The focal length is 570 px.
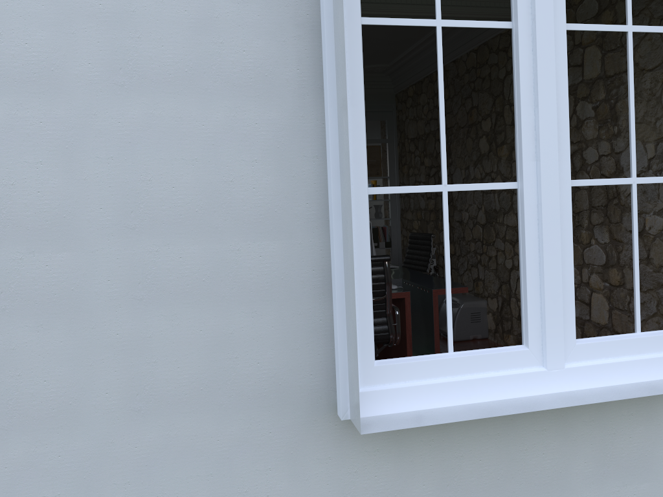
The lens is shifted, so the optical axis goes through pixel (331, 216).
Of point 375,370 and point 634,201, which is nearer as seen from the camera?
point 375,370

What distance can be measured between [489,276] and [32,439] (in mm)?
4361

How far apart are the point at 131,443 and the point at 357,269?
895 millimetres

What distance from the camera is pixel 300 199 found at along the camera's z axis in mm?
1906

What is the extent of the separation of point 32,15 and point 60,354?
3.37 feet

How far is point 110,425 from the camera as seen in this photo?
1.79m

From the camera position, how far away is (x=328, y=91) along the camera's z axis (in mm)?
1782

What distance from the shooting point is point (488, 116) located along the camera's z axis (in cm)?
528

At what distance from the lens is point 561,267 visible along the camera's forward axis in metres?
1.97

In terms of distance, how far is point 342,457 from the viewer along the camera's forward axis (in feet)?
6.40

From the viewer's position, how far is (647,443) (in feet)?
7.28

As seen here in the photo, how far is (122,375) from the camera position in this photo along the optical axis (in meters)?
1.79

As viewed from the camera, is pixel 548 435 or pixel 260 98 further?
pixel 548 435

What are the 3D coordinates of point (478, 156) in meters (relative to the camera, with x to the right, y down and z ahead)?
(1.41, -0.57, 5.52)

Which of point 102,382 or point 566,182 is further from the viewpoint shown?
point 566,182

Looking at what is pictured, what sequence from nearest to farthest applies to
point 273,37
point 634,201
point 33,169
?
point 33,169 → point 273,37 → point 634,201

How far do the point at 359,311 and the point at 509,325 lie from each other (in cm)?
363

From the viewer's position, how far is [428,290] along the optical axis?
13.3ft

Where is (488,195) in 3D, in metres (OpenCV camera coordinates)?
(1.46, -0.20, 5.35)

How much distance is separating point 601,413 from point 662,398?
277 mm

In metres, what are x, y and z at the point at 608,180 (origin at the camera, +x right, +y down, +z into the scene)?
(0.99, -0.13, 2.05)

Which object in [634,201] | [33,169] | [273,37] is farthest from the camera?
[634,201]

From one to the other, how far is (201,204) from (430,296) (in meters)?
2.52
